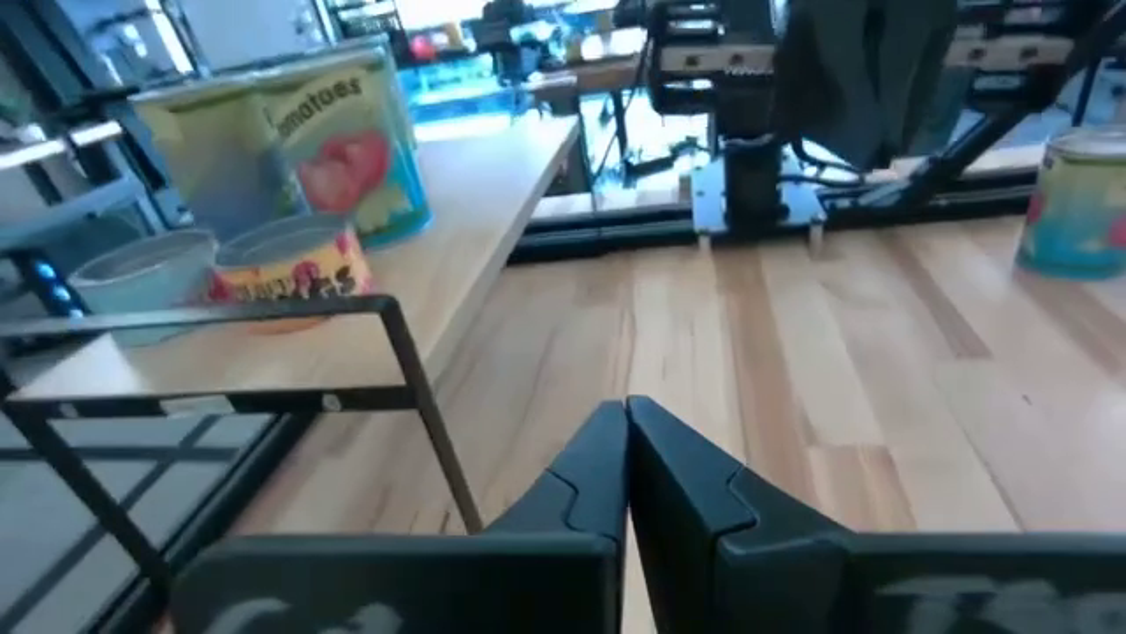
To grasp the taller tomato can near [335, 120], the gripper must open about 6 centimeters.
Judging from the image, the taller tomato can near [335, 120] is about 10 centimeters long.
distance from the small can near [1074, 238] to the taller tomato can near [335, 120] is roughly 51 centimeters
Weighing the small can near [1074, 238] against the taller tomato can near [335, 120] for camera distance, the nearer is the taller tomato can.
